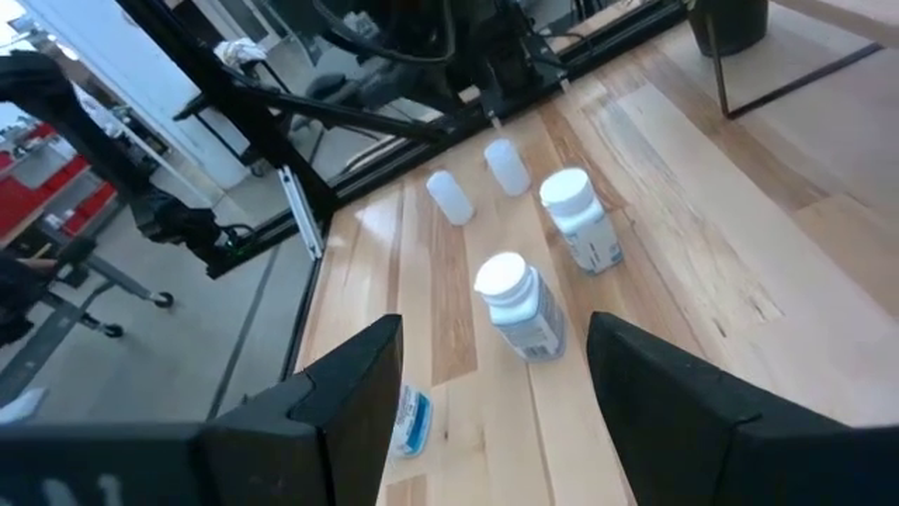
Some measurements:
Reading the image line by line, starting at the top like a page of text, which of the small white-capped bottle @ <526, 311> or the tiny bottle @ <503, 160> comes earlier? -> the tiny bottle
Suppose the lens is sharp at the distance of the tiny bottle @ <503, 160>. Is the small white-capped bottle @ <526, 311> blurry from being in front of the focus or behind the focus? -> in front of the focus
